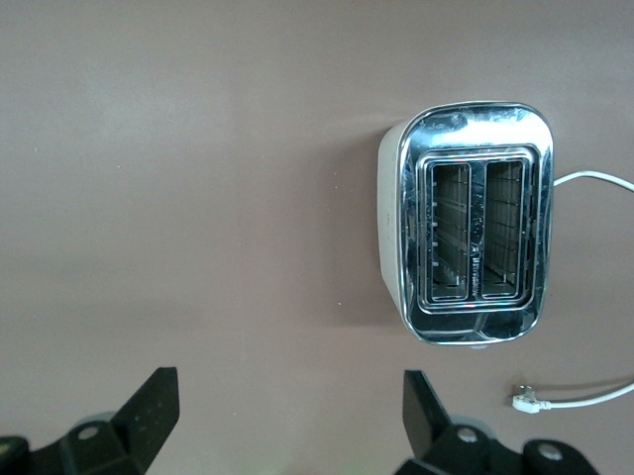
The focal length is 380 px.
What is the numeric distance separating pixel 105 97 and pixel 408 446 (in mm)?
708

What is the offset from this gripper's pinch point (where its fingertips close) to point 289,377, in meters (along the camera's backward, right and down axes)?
(-0.442, -0.037, 0.160)

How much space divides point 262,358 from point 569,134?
1.829 ft

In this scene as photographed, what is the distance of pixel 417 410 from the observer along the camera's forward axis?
12.5 centimetres

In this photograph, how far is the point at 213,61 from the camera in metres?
0.518

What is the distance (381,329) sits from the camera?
1.937 ft

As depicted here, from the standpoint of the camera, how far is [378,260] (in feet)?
1.866

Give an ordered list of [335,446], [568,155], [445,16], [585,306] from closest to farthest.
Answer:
[445,16] → [568,155] → [585,306] → [335,446]

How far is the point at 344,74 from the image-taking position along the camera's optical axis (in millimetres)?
520

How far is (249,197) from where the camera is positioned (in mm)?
552

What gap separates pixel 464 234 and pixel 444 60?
0.269 m

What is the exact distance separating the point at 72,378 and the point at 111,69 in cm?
47.6

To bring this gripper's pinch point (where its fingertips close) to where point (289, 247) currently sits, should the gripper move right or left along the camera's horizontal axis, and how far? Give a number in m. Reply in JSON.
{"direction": "left", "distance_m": 0.033}

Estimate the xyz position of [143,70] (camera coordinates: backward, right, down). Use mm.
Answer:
(-521, -242, -231)

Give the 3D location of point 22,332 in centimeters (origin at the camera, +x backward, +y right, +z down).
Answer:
(-59.1, -46.3, 14.6)

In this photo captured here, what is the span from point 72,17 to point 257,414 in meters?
0.635

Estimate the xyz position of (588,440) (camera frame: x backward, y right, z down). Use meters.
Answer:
(-0.625, 0.443, 0.332)

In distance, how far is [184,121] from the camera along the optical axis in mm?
532

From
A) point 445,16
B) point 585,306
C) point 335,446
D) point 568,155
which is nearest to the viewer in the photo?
point 445,16

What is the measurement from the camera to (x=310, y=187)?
54.9 cm

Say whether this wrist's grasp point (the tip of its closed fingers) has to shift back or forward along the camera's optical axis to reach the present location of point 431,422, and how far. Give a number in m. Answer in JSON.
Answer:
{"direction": "back", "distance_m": 0.051}

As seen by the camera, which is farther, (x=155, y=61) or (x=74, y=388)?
(x=74, y=388)

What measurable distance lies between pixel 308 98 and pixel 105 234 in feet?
1.167

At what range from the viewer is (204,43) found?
0.513 meters

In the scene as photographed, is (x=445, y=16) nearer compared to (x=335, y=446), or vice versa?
(x=445, y=16)

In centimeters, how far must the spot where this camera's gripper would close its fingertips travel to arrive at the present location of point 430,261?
25.6

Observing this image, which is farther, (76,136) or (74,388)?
(74,388)
